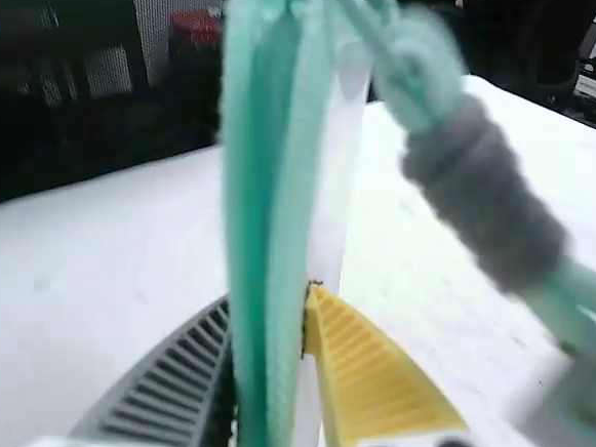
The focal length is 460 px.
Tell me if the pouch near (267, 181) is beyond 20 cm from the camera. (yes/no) no
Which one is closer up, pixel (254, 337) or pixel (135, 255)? pixel (254, 337)
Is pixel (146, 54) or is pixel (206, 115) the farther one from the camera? pixel (206, 115)
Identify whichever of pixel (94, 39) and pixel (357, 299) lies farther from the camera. pixel (94, 39)
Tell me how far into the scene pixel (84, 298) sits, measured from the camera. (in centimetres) 38.8 cm
